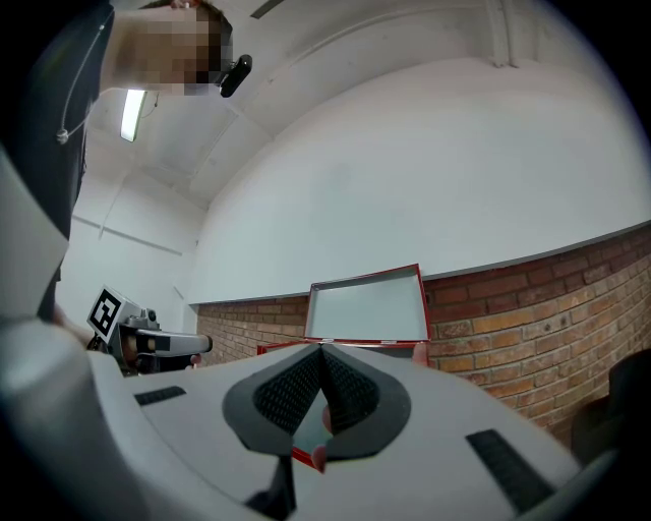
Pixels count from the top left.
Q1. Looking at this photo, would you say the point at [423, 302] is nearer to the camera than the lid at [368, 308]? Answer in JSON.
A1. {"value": true}

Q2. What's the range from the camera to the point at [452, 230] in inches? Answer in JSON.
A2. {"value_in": 14.4}

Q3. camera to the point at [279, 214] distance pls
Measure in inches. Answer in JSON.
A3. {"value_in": 33.6}

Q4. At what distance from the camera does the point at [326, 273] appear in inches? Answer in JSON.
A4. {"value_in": 22.2}

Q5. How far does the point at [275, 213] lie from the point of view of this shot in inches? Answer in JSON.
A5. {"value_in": 34.8}

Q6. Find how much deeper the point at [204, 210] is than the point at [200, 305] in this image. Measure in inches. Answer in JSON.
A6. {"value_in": 21.0}

